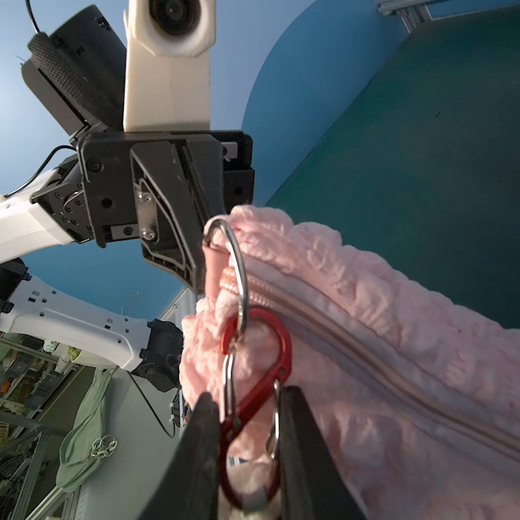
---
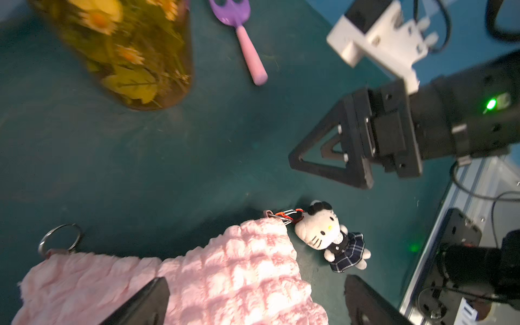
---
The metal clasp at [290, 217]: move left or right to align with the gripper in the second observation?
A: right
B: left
B
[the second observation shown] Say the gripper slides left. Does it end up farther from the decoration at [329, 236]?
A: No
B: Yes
B
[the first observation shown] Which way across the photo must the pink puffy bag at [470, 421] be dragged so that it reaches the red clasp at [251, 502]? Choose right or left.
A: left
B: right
A
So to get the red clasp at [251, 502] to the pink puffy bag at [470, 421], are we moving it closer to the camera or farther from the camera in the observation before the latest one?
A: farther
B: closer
A
